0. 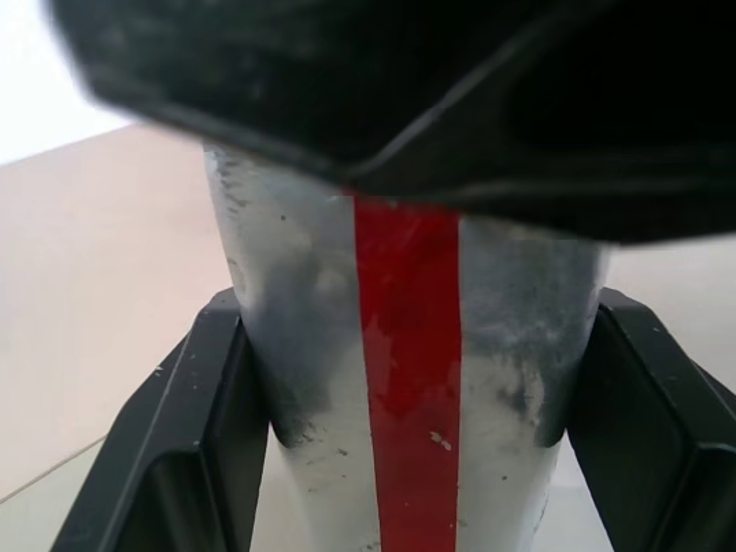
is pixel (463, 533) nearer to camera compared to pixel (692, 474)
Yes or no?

No

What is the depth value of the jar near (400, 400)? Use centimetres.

7.0 centimeters

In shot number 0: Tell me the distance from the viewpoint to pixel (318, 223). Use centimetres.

6.0 centimeters

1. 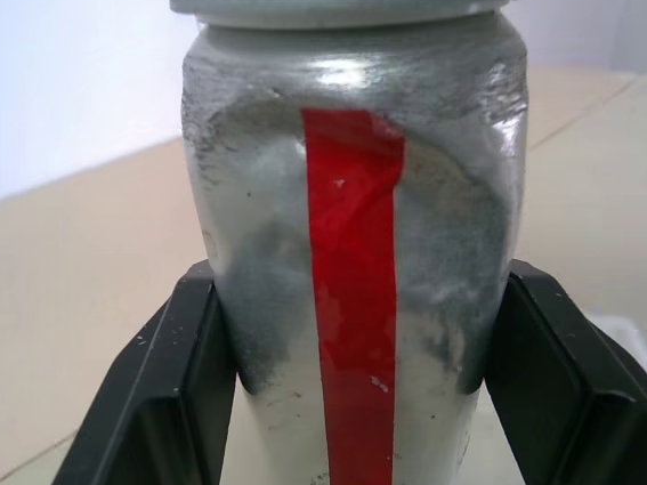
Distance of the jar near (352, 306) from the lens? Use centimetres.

6.3 centimeters

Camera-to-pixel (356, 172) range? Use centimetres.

5.6 centimeters

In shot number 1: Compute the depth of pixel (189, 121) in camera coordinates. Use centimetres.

6.2 centimeters

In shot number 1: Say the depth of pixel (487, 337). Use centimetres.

7.7 centimeters

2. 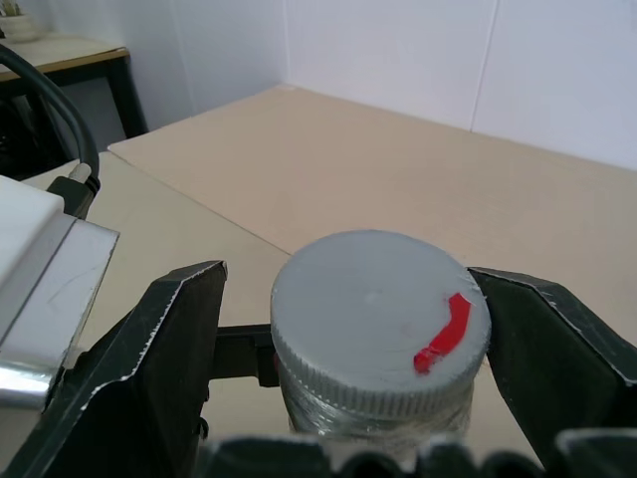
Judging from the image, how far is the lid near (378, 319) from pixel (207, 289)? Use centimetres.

3.7 centimeters

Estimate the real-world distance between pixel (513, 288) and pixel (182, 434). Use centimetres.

6.8 centimeters

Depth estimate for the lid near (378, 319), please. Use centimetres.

7.6 centimeters

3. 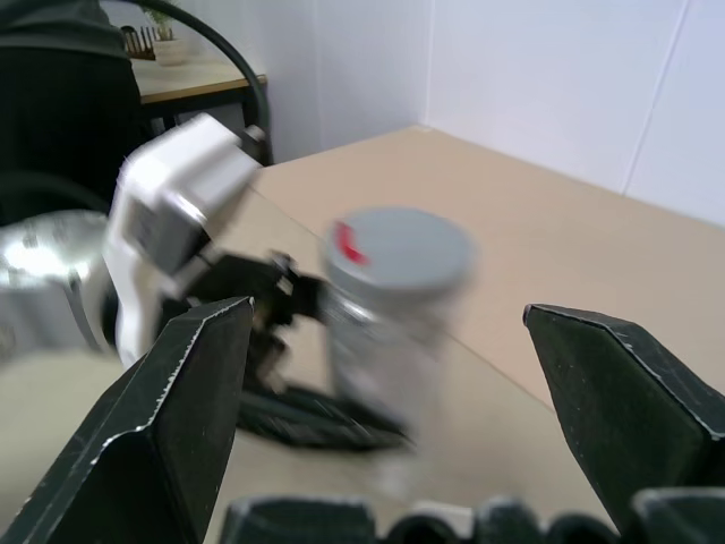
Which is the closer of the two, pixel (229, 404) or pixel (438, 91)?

Pixel (229, 404)

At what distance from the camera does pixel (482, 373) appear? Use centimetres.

34.4 centimeters

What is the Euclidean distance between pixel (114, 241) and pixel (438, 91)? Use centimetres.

79.4 centimeters

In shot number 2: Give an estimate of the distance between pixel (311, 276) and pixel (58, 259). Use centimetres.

5.9 centimeters

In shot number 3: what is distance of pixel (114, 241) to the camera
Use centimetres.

15.7 centimeters

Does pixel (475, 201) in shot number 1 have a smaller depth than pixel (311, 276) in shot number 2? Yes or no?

Yes

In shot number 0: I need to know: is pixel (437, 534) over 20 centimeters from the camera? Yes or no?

No

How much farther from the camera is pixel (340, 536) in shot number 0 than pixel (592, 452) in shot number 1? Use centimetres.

2.8 centimeters

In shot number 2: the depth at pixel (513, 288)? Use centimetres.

7.7 centimeters

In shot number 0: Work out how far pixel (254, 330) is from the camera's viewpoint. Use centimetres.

7.4 centimeters

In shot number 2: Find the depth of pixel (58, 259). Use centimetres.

9.1 centimeters

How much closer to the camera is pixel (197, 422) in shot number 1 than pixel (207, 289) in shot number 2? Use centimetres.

2.3 centimeters

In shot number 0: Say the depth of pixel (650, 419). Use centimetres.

6.7 centimeters

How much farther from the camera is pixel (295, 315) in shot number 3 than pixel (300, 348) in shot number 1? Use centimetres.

15.6 centimeters

